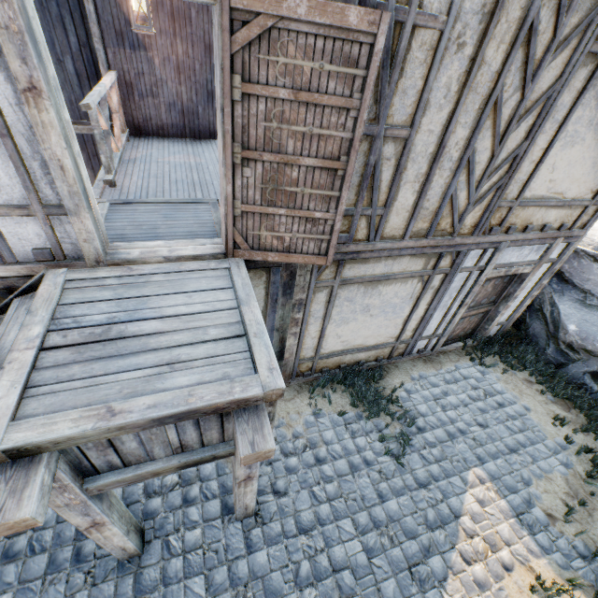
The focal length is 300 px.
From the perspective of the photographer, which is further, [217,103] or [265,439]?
[217,103]

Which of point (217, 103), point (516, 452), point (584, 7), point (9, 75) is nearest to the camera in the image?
point (9, 75)

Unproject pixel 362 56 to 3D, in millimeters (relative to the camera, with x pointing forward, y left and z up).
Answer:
(2301, -485, 1866)

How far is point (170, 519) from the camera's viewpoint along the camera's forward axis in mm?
3988

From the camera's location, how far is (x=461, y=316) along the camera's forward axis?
624cm

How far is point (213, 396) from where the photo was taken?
2107 millimetres

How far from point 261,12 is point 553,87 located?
3.45m

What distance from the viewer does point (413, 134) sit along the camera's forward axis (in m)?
3.24

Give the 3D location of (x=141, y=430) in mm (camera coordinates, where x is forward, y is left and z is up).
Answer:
(2010, 1058, -882)

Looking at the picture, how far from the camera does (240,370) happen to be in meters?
2.32

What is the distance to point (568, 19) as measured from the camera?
2965 millimetres

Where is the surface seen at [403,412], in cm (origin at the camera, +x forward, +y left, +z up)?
(553, -193, -210)

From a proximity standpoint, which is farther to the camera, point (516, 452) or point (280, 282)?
point (516, 452)

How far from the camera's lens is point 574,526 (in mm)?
4555

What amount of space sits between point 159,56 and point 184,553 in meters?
8.60

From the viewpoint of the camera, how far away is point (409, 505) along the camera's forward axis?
4.49m

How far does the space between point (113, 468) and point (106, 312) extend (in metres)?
1.26

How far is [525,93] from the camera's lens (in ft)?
11.0

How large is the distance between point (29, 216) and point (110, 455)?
2.15 m

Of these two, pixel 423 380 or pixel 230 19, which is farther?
pixel 423 380

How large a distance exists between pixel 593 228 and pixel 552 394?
4546 mm

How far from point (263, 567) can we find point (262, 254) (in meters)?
3.89

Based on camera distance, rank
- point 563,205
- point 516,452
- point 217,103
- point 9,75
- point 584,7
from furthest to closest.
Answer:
point 516,452, point 563,205, point 584,7, point 217,103, point 9,75
